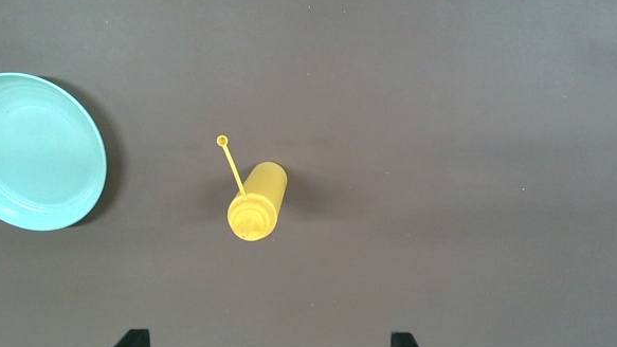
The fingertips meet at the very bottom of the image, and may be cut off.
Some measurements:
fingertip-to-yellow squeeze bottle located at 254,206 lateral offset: 1.2 in to the left
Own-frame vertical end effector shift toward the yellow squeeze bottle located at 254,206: Up
